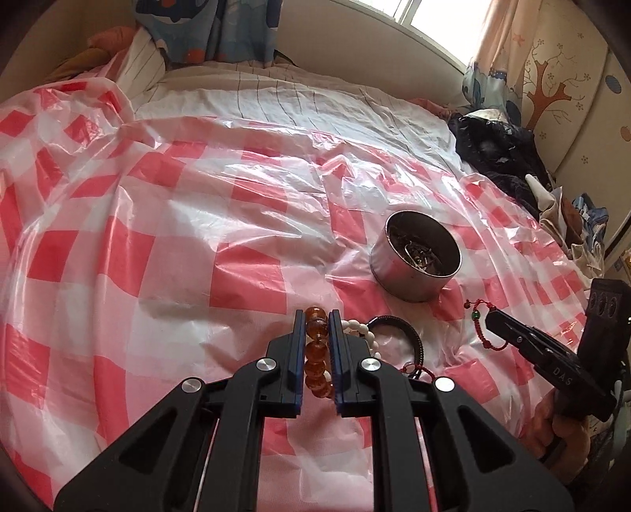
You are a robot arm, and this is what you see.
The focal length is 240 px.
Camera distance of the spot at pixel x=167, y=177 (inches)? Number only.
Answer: 7.7
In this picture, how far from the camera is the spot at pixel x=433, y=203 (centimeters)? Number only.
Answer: 37.4
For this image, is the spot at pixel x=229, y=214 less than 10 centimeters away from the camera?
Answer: nope
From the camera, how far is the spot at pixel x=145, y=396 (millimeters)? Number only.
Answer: 105
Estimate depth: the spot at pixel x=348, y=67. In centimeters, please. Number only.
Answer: 79.8
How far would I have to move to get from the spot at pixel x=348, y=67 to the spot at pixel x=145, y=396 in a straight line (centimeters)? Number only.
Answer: 116.3
